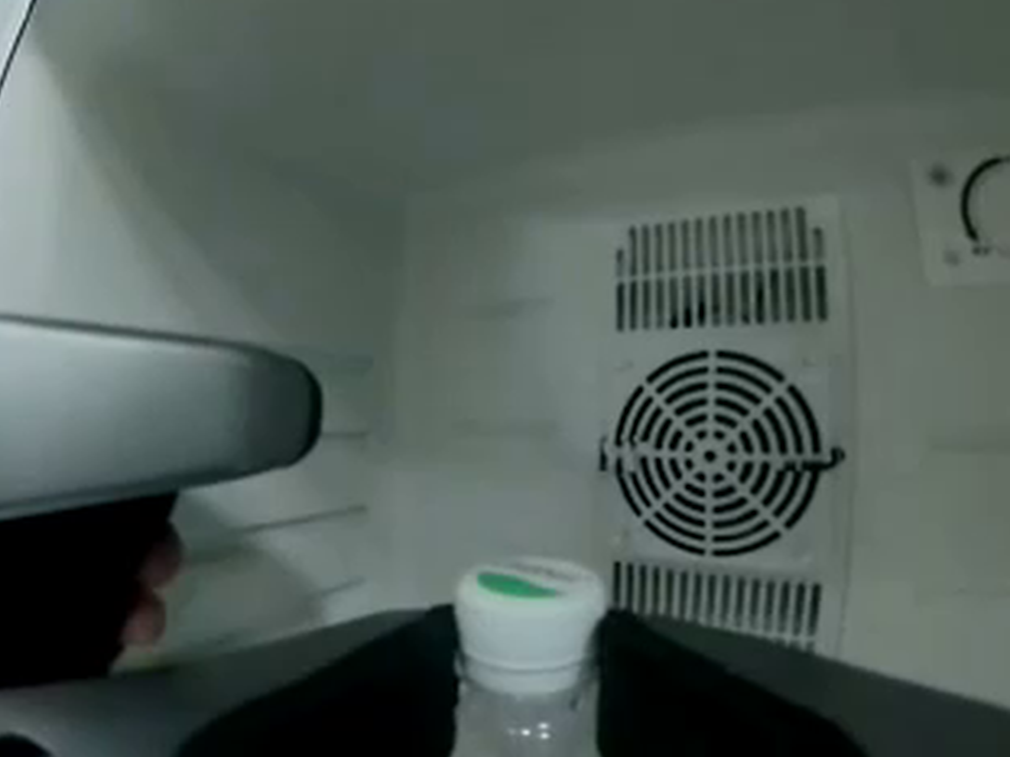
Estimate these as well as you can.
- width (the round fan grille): 3.2 in.
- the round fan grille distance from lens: 7.0 in.
